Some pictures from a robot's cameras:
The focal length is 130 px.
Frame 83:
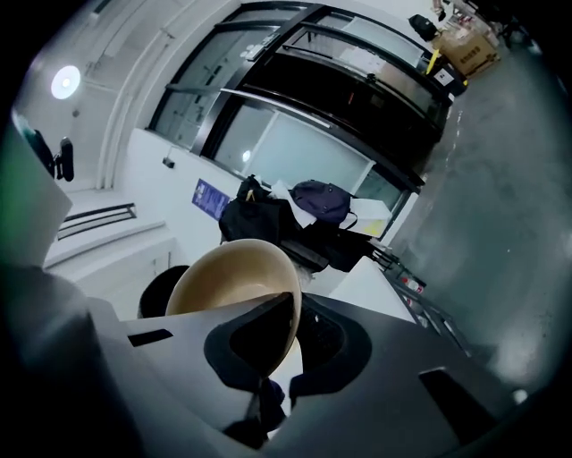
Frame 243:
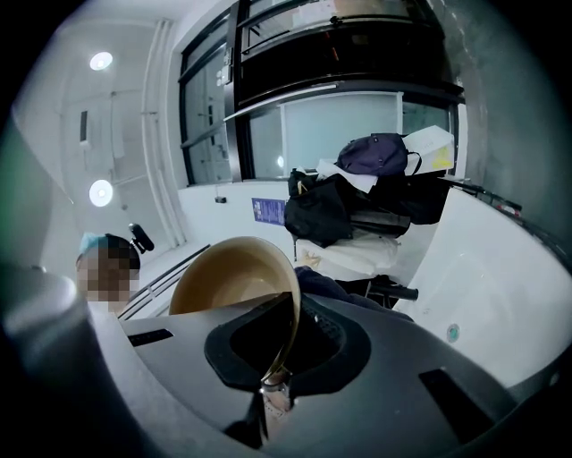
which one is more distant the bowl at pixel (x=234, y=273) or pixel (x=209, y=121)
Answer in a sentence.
That would be pixel (x=209, y=121).
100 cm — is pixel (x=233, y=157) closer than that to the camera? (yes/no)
No.
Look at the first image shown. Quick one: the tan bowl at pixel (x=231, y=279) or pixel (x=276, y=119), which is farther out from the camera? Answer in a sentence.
Pixel (x=276, y=119) sits farther back.
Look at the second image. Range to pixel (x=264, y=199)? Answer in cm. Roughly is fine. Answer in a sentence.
I'd estimate 142 cm.
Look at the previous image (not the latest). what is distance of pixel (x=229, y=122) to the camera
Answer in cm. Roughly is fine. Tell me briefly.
Roughly 140 cm from the viewpoint.
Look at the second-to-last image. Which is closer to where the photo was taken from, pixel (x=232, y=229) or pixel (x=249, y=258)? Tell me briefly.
Should be pixel (x=249, y=258).
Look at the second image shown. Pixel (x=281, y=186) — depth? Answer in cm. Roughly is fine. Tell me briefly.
Maybe 126 cm.
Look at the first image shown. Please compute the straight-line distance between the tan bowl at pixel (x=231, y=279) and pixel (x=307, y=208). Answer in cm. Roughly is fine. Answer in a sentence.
It's about 70 cm.
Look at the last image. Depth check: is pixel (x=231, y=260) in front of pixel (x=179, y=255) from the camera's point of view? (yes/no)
Yes.
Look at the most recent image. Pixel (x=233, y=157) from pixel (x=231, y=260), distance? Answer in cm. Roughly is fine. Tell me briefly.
Straight line: 198 cm.
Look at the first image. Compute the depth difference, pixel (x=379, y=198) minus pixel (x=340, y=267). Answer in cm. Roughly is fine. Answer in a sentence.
The gap is 55 cm.
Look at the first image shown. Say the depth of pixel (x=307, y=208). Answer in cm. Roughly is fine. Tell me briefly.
About 80 cm.
